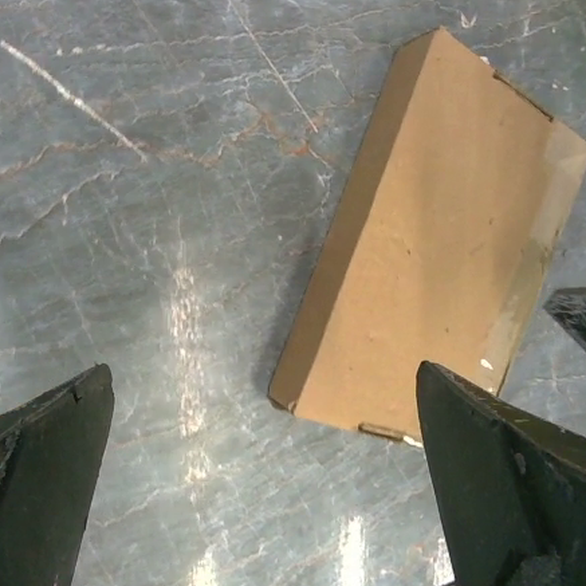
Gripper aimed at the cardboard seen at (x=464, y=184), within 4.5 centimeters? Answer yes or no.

no

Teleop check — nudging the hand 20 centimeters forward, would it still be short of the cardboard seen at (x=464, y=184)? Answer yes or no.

no

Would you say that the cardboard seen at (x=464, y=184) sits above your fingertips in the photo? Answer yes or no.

yes

